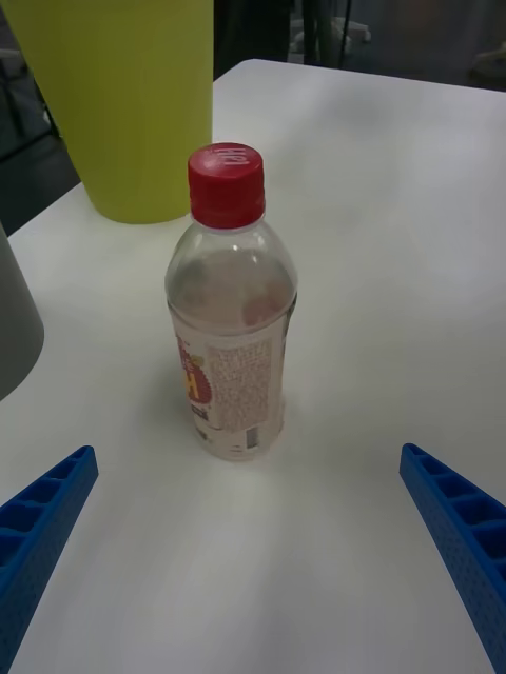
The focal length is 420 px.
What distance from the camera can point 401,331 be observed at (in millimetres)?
384

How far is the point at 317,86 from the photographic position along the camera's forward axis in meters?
0.78

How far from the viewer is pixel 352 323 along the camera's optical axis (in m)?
0.39

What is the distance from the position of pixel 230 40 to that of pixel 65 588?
1.46 m

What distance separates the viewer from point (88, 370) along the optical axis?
359 millimetres

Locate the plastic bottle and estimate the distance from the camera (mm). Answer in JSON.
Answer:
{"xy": [232, 338], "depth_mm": 200}

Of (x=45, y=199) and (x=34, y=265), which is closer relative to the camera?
(x=34, y=265)

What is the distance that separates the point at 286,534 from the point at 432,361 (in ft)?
0.64

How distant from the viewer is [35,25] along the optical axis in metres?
0.34

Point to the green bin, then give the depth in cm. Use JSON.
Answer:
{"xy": [128, 105], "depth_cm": 38.7}

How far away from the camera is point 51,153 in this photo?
2.26 metres

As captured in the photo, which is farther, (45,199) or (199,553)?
(45,199)

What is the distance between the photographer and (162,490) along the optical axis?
0.29 m

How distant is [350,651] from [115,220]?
1.553 feet

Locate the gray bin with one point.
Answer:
(13, 326)

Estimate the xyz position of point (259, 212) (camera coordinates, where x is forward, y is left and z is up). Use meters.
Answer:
(0.173, -0.004, 0.053)

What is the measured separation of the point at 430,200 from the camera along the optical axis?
20.72 inches

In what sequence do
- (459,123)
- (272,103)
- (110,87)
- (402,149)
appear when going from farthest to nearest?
1. (272,103)
2. (459,123)
3. (402,149)
4. (110,87)

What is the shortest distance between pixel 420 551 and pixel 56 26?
47.6 cm

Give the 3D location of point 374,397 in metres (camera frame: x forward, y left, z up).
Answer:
(0.339, -0.101, -0.048)
